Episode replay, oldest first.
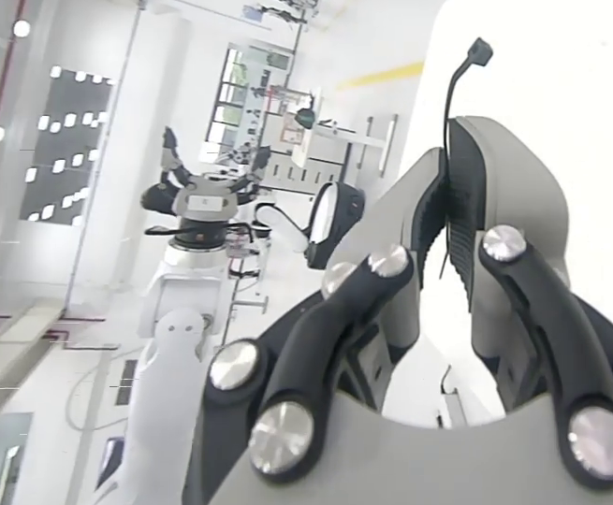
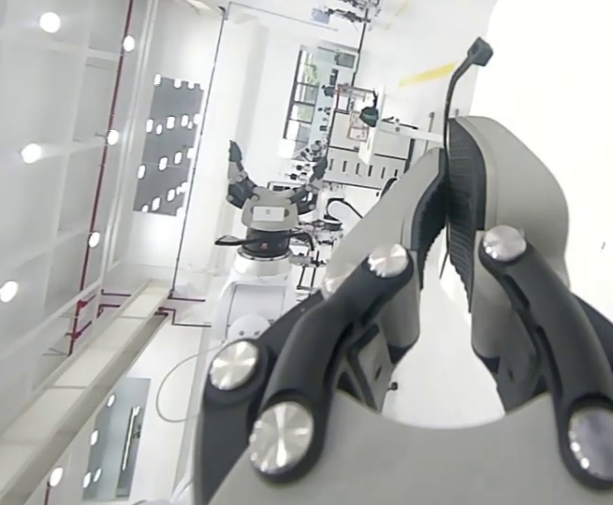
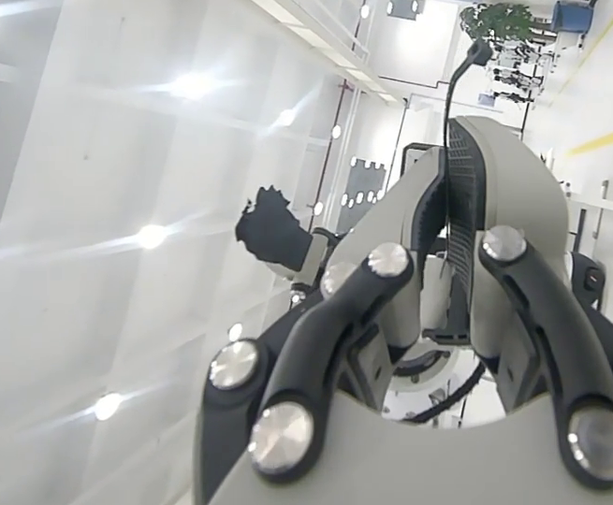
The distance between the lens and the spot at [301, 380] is 7.8 centimeters.
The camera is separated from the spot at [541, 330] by 7.2 centimeters.
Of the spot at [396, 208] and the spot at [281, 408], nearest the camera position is the spot at [281, 408].
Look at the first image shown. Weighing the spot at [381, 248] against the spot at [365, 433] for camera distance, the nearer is the spot at [365, 433].
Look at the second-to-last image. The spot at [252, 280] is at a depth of 64.9 centimeters.
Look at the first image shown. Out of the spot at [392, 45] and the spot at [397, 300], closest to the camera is the spot at [397, 300].
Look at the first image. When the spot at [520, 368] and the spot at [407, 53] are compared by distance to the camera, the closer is the spot at [520, 368].
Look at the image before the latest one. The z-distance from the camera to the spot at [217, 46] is 710.3 centimeters.
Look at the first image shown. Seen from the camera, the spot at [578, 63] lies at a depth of 34.9 centimeters.
